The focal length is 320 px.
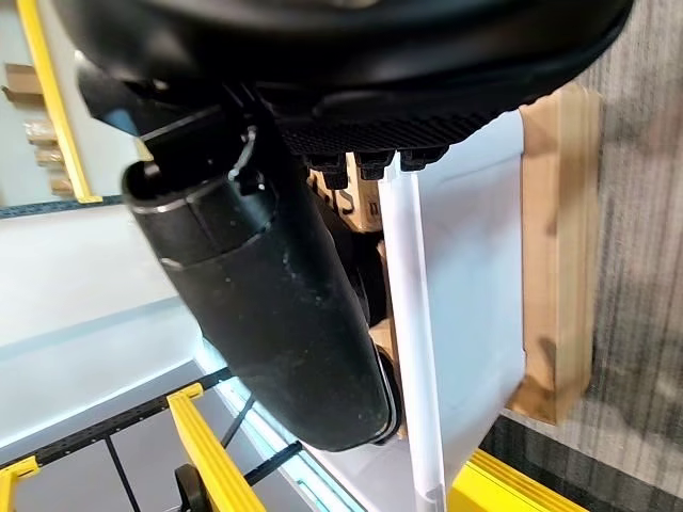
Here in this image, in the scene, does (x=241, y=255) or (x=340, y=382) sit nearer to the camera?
(x=241, y=255)

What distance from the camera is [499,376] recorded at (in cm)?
47.8

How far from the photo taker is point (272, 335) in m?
0.076

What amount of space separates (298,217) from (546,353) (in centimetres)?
57.5

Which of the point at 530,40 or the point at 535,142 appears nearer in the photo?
the point at 530,40

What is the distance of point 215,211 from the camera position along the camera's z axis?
0.060 metres

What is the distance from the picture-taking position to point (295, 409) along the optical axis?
8.7cm

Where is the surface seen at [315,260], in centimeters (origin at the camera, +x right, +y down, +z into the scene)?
(-0.6, -0.1, 7.6)

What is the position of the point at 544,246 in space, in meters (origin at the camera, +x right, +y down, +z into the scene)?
(0.304, -0.030, 0.478)

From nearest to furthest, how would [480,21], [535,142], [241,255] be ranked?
[480,21] < [241,255] < [535,142]

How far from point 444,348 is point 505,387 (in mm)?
215

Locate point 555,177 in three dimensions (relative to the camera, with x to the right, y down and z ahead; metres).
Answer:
(0.302, -0.125, 0.451)

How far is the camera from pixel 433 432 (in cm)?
33.0

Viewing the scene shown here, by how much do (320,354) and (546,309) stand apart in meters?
0.528

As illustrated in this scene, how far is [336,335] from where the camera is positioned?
0.083m

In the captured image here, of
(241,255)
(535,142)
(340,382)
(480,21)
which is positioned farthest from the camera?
(535,142)

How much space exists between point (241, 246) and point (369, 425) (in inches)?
2.66

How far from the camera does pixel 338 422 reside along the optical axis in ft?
0.308

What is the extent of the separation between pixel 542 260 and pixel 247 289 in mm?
525

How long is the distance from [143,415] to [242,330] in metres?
1.258

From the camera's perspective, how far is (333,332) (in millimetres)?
83

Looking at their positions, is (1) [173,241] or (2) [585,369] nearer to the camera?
(1) [173,241]

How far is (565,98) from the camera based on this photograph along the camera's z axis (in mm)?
446
